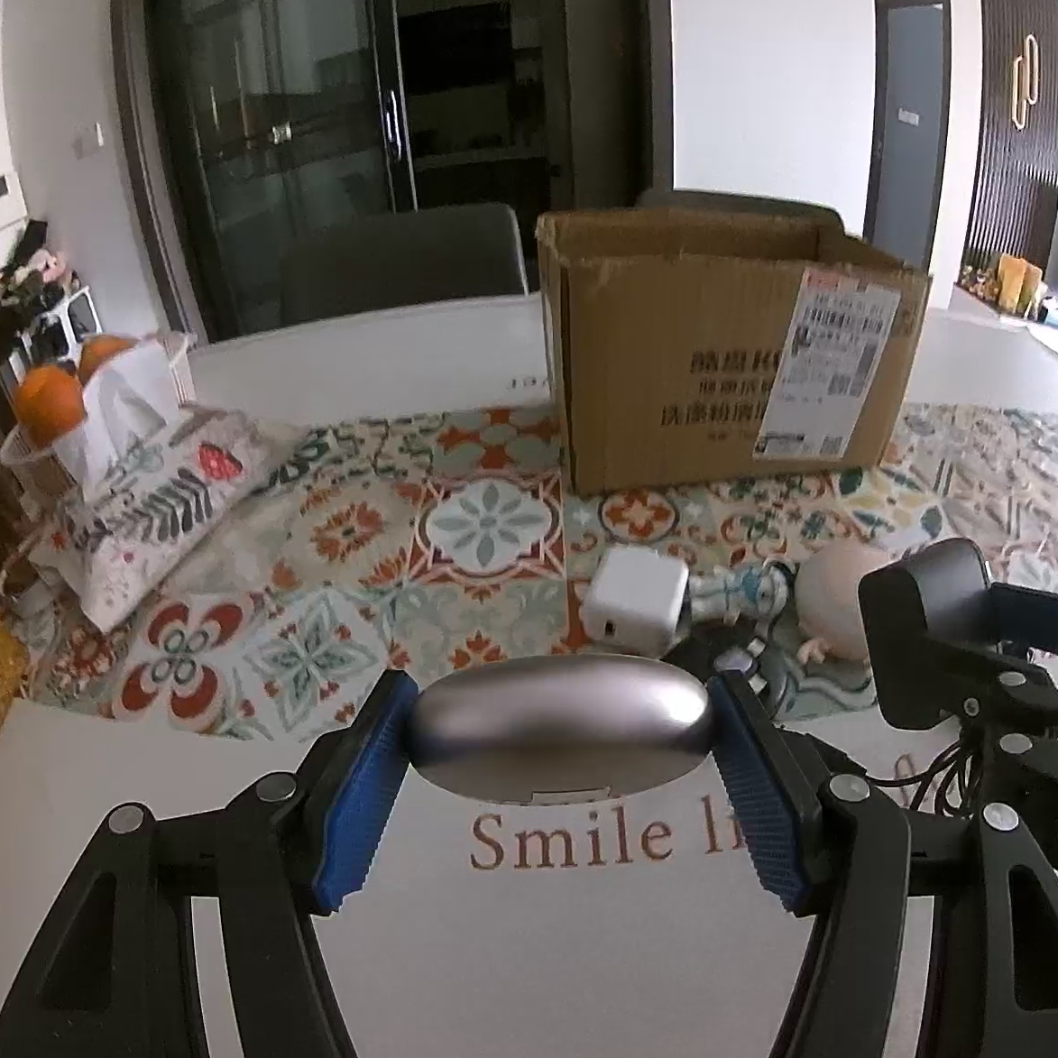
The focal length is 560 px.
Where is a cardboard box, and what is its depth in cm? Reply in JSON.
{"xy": [665, 310], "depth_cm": 26.4}
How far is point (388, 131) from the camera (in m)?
1.17
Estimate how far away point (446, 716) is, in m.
0.10
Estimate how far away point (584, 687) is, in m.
0.10
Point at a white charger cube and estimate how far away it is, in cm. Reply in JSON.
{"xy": [639, 587], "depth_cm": 26.0}
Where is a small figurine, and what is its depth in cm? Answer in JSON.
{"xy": [825, 592], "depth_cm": 25.0}
